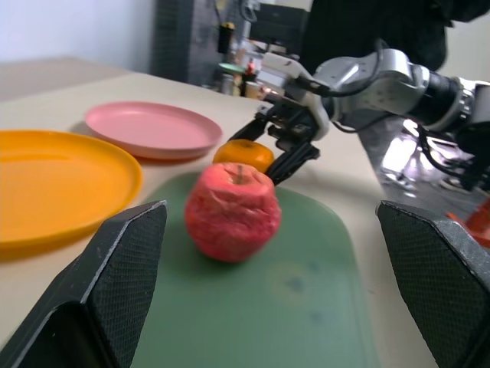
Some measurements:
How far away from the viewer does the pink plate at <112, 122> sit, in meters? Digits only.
0.454
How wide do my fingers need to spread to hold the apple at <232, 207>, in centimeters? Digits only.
6.8
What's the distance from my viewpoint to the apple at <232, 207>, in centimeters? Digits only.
21.5
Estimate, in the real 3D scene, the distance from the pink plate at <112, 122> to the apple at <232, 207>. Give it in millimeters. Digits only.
326
